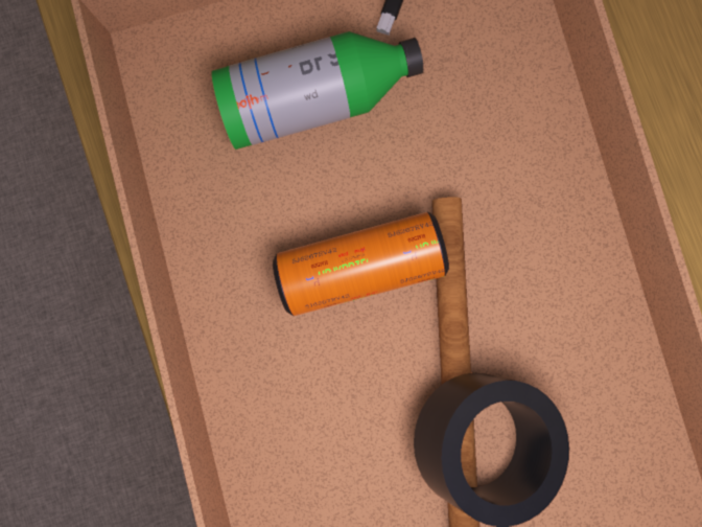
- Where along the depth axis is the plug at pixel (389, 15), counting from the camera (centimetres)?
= 58
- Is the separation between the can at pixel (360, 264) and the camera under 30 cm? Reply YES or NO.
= NO.
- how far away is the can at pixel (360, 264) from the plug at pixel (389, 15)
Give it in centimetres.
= 23
